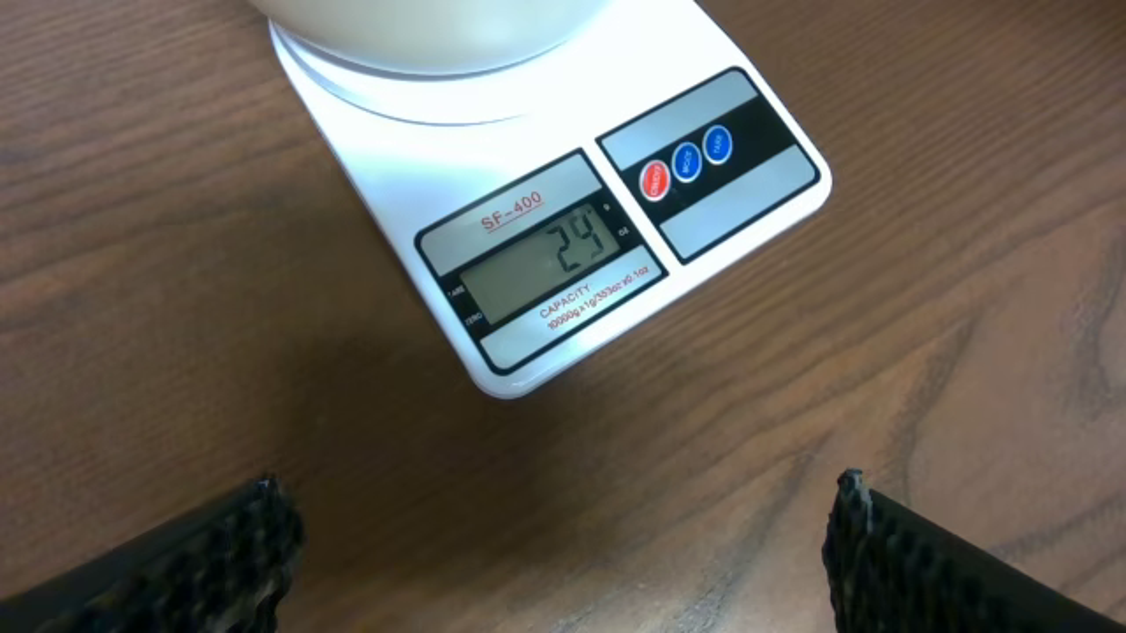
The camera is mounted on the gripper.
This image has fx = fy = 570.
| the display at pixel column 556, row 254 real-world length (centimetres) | 5.0 |
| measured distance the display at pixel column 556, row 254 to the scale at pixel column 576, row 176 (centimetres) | 2.9 |
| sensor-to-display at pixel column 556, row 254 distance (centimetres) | 19.0 |
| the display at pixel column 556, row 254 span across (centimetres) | 1.9 |
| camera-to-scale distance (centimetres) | 19.7 |
